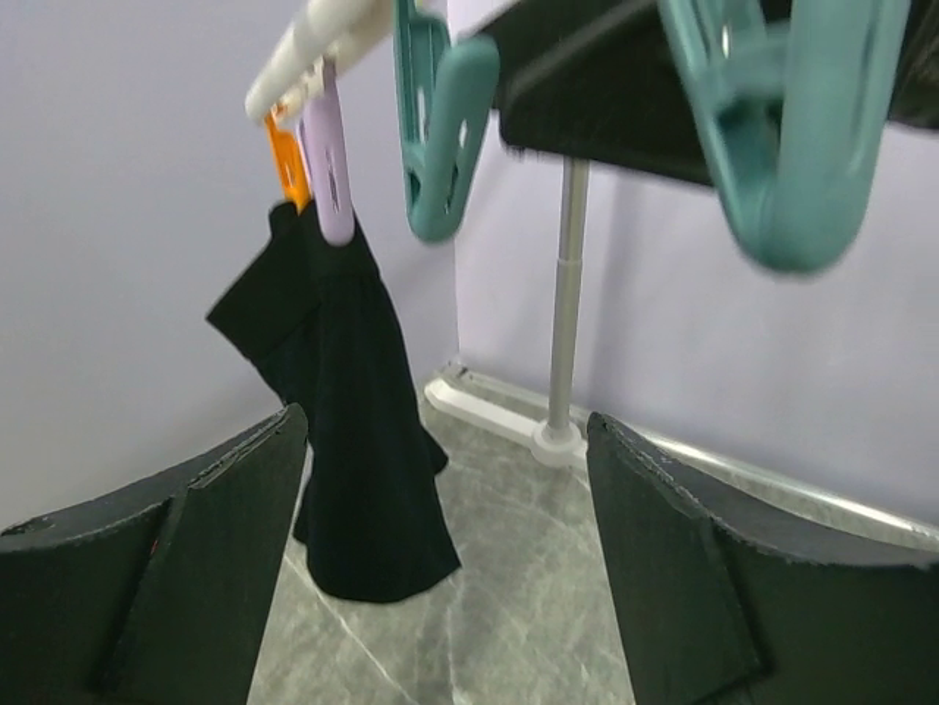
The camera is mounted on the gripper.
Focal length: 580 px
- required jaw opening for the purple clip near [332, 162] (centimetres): 1.9
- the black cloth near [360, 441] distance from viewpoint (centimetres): 28.9
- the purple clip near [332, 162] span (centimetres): 6.0
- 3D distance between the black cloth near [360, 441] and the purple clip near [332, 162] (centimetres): 13.3
